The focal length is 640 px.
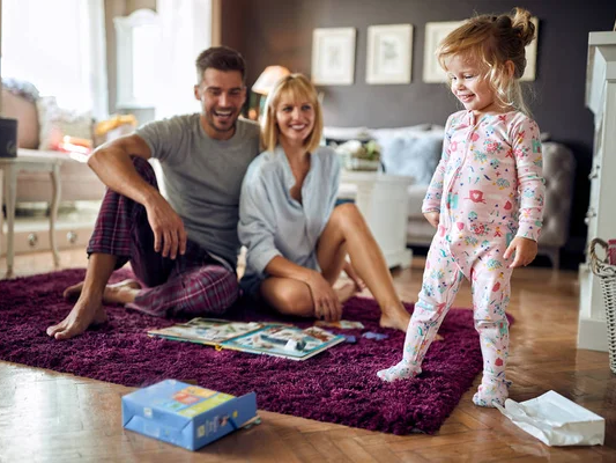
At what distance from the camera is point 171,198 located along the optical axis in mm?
2285

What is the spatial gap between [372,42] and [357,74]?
29 cm

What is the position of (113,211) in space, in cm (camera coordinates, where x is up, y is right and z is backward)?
(6, -57, -190)

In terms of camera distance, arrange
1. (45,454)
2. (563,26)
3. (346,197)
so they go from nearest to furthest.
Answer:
(45,454)
(346,197)
(563,26)

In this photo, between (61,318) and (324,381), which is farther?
(61,318)

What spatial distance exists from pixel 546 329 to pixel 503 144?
3.55 feet

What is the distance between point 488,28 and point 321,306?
101 centimetres

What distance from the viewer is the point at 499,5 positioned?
4909mm

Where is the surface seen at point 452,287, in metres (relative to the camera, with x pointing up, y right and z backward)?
(-0.13, 0.32, -1.43)

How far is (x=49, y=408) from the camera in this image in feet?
4.29

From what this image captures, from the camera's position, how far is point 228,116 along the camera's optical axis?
7.13 feet

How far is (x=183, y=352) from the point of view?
167 cm

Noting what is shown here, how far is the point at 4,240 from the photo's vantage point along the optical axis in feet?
12.0

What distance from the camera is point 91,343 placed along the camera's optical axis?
1729mm

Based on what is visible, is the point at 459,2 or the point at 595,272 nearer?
the point at 595,272

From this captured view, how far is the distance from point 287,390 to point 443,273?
1.41ft

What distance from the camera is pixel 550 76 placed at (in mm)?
4737

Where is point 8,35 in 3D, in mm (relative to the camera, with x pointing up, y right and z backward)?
(1518, -2319, -4981)

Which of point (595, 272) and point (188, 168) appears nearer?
point (595, 272)

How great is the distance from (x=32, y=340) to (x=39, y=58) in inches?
166

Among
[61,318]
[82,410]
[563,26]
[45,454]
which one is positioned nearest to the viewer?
[45,454]

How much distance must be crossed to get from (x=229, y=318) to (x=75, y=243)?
8.03ft

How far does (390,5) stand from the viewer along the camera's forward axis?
525 centimetres
